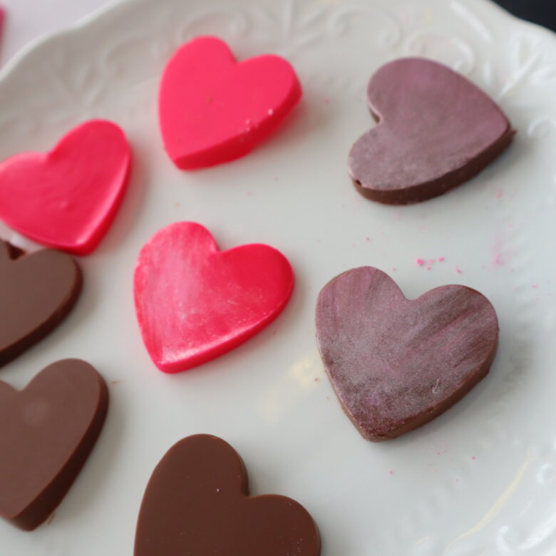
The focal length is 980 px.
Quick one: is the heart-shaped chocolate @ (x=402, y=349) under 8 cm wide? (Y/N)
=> Y.
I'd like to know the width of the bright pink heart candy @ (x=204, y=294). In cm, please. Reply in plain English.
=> The width across the bright pink heart candy @ (x=204, y=294) works out to 3.6 cm.
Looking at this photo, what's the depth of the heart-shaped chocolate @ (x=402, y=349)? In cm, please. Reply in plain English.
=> The heart-shaped chocolate @ (x=402, y=349) is at a depth of 19.9 cm.
